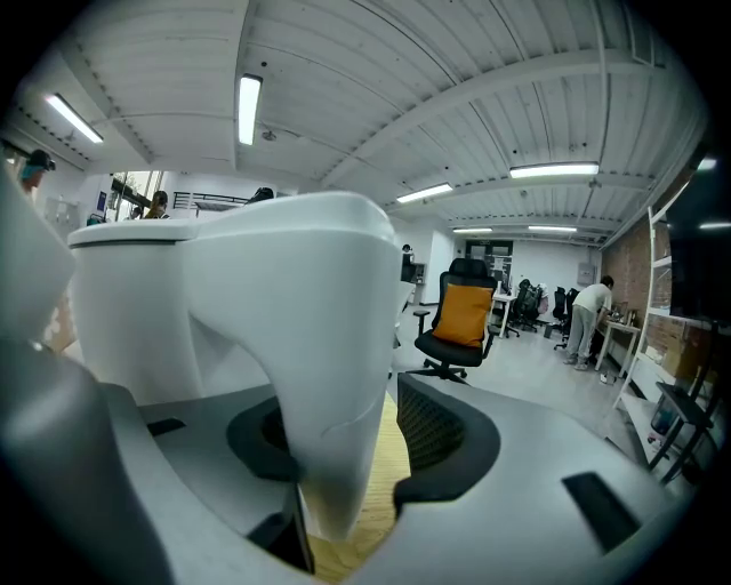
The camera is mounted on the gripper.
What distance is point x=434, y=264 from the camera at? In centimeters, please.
It's roughly 465.3 centimeters from the lens.

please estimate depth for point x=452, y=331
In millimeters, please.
The depth is 1261 millimeters.

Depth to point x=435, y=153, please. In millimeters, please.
About 2166 millimeters from the camera.

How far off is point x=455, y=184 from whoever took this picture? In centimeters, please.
Approximately 292.0 centimeters.

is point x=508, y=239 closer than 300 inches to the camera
yes

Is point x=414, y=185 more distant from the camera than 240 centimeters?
yes

